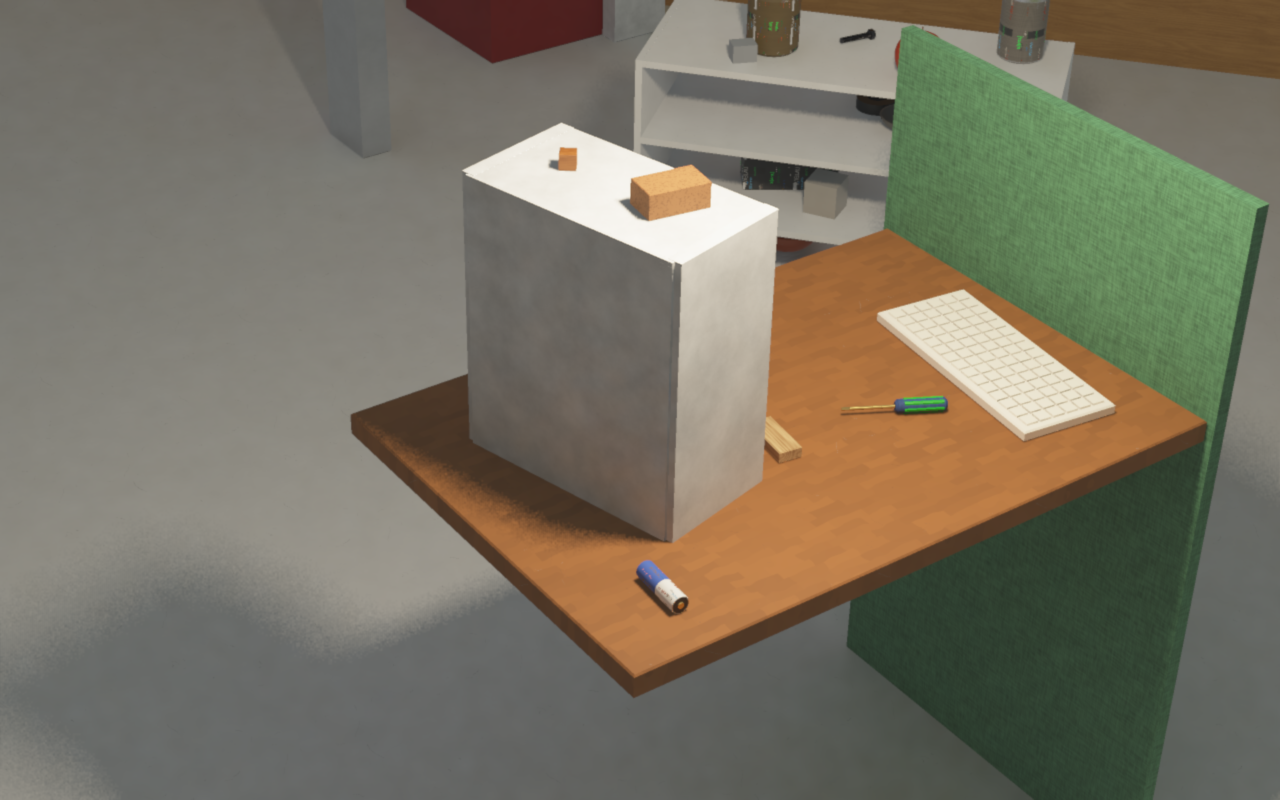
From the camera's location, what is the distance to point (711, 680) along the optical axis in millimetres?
3254

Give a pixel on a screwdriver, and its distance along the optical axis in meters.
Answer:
(910,405), 2.533 meters

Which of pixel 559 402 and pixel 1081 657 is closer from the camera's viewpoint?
pixel 559 402

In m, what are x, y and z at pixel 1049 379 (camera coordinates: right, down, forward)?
(0.482, -0.024, 2.581)

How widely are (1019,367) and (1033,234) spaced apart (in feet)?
0.632

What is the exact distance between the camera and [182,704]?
3187 mm

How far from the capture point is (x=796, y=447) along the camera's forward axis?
8.050 feet

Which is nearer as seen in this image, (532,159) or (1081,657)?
(532,159)

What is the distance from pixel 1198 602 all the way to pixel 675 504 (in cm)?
142.6

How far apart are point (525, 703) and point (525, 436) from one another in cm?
89.1

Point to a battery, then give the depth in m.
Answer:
(662,587), 2.228 m

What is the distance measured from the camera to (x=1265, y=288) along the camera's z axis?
168.35 inches

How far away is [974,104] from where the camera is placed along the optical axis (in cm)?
271.3

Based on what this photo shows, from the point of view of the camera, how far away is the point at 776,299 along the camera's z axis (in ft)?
9.057

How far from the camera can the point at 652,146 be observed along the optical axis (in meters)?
3.642

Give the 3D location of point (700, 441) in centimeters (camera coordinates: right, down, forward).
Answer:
(6.3, 4.3, 229.1)

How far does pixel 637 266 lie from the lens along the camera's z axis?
2.179 m

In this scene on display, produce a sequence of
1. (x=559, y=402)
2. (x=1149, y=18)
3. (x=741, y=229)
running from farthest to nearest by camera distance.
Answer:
(x=1149, y=18) → (x=559, y=402) → (x=741, y=229)

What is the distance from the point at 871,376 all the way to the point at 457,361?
1511 millimetres
